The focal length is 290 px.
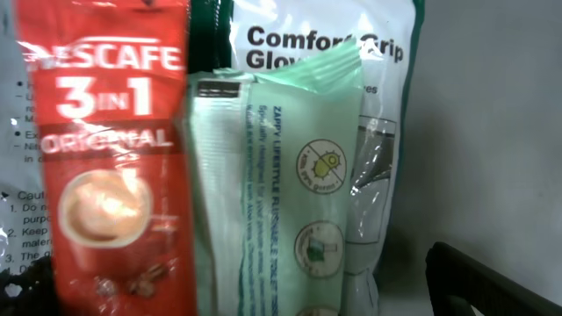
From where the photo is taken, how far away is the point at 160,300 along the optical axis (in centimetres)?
6.2

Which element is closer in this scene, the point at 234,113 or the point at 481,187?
the point at 234,113

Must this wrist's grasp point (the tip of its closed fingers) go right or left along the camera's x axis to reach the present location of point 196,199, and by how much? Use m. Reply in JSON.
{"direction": "left", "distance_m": 0.019}

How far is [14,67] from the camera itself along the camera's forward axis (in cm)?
8.0

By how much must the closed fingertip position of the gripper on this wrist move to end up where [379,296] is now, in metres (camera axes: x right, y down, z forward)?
(0.037, 0.016, 0.008)

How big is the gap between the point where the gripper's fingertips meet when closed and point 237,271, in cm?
3.1

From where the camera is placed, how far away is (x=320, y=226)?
0.228ft

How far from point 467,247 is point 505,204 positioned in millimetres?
21

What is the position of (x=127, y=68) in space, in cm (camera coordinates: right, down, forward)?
(-3.2, -1.9, 5.9)

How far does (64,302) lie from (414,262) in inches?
4.11

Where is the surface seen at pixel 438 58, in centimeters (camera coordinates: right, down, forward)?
(5.5, -3.6, 10.0)

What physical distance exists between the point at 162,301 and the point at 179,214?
0.063 ft

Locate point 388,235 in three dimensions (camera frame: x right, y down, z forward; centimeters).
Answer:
(3.8, 2.8, 10.2)

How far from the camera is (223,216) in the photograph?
0.066 metres

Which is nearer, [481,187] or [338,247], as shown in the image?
[338,247]

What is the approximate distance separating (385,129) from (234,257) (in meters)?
0.055

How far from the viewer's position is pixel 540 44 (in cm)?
10.0

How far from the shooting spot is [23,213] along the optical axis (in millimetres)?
82

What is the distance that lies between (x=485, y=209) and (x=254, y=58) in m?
0.096

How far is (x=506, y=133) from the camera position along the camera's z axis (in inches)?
3.99

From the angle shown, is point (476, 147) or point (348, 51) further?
point (476, 147)

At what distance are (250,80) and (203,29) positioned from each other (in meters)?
0.022

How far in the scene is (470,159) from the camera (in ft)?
0.334

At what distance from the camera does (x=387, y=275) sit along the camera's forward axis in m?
0.103
